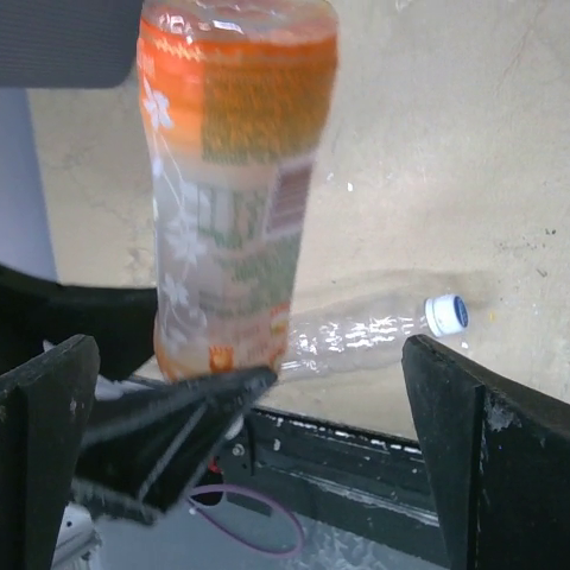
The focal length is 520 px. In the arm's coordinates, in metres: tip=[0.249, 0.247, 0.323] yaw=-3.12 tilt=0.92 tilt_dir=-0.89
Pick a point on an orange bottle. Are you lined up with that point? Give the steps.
Orange bottle: at (236, 56)
Where the gripper would land if it went straight down: (508, 244)
Gap right in the picture ≈ -0.006 m
Gap up in the picture ≈ 0.080 m
Picture right, in the arm's axes = (cos(yaw), sin(yaw)) = (cos(-3.12), sin(-3.12)) = (-1.000, -0.022)
Picture up, in the arm's axes = (-sin(yaw), cos(yaw)) = (0.022, -1.000)
Move = gap right * picture right + gap up * picture up = -0.006 * (-1.000, -0.022) + 0.080 * (0.022, -1.000) = (0.008, -0.080) m
Target = tip + move = (0.249, 0.247) + (0.008, -0.080) = (0.257, 0.167) m
Length of the move = sqrt(0.008^2 + (-0.080)^2) = 0.080 m
Lined up (within 0.02 m)? 0.080 >= 0.02, so no
